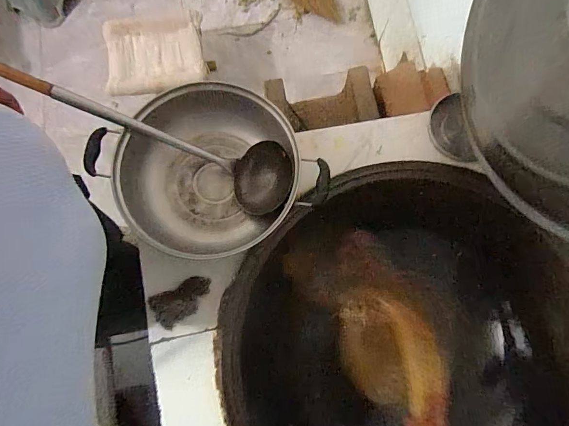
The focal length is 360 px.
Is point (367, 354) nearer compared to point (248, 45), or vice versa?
point (367, 354)

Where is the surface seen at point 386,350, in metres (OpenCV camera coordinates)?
(0.190, 0.255, 0.674)

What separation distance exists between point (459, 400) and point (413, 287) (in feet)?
0.623

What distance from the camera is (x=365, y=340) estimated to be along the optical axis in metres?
0.682

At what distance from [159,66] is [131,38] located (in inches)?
6.28

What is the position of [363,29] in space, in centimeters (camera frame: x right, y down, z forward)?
(31.0, -72.1, 142.8)

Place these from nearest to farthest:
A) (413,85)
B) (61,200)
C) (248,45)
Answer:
(61,200) < (413,85) < (248,45)

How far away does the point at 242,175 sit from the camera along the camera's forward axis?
59.1 cm

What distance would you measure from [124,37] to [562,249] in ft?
4.298

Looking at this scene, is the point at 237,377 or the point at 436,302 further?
the point at 436,302

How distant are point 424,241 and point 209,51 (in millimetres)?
1168

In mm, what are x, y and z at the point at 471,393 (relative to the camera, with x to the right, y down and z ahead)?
(301, 291, 586)

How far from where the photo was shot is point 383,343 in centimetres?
67.5

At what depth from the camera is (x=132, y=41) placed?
1.195m

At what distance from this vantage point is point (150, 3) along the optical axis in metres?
1.546

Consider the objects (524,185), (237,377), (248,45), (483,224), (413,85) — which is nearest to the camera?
(524,185)

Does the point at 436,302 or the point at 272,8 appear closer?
the point at 436,302

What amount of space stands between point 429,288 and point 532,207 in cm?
22.6

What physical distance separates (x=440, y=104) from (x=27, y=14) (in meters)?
1.672

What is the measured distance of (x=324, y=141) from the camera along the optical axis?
24.00 inches

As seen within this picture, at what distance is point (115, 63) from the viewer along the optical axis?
122.5cm

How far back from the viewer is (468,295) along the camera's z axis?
629mm

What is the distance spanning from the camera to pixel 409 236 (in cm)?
65.1
